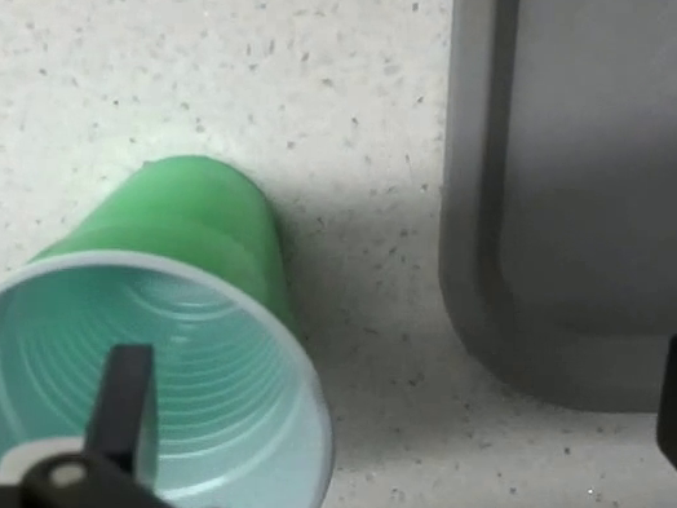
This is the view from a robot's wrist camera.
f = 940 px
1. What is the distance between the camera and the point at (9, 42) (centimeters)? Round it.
About 28 centimeters from the camera.
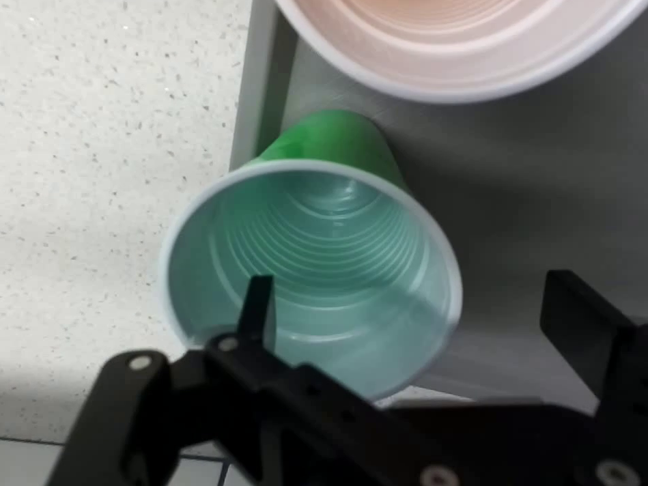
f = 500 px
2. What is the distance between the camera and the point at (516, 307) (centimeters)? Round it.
About 29 centimeters from the camera.
